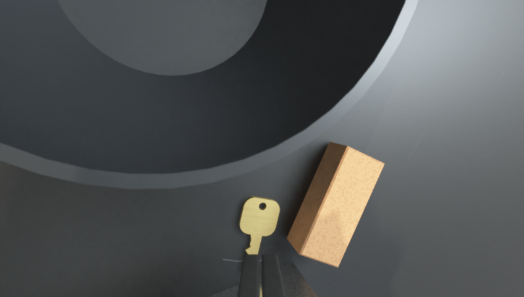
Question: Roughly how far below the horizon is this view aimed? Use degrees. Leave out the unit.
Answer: 74

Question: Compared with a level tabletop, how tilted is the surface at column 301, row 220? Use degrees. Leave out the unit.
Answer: 90

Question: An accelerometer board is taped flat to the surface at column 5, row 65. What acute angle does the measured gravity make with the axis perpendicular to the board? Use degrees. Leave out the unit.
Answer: 61

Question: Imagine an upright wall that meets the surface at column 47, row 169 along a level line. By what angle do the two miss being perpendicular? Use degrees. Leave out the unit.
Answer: 0

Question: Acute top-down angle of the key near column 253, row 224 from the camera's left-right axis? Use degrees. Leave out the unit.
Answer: 77

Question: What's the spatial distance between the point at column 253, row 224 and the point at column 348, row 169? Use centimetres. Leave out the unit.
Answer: 5

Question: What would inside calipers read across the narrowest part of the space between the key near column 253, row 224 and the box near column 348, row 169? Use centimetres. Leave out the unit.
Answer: 1

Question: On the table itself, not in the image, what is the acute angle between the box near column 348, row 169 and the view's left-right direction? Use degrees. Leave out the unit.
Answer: 66

